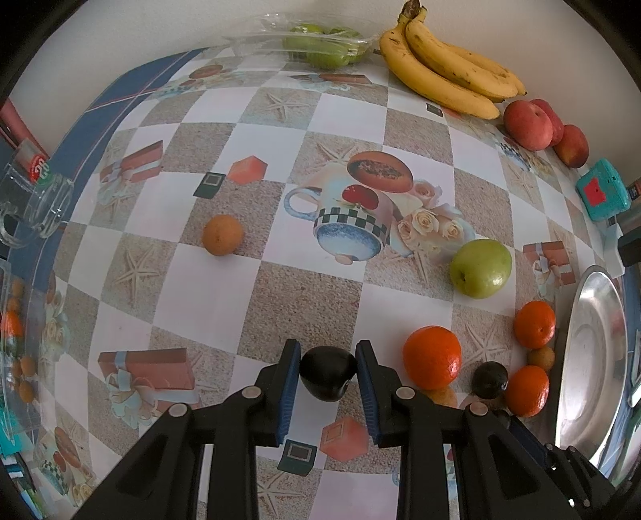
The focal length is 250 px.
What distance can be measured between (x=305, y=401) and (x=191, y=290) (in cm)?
10.3

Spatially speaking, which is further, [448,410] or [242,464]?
[448,410]

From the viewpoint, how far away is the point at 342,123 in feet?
0.617

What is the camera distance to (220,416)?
0.211ft

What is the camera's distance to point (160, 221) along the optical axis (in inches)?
6.23

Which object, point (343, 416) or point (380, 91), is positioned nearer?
point (343, 416)

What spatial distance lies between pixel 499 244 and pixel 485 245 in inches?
0.61

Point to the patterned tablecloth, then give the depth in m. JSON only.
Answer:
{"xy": [280, 288], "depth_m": 0.151}

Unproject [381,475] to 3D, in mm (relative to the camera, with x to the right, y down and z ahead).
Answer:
(37, 127, 121)

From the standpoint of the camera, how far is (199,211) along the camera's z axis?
0.162 m

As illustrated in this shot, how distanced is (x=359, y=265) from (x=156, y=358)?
153 mm

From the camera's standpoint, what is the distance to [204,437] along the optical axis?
2.50 inches

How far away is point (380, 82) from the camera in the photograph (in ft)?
0.717

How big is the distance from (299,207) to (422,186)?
9.9cm

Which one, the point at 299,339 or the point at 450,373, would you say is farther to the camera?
the point at 299,339

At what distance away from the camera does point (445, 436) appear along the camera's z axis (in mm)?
64

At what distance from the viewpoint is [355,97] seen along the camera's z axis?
0.199 meters

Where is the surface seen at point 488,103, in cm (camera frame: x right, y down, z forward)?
(19.8, -21.6, 18.8)
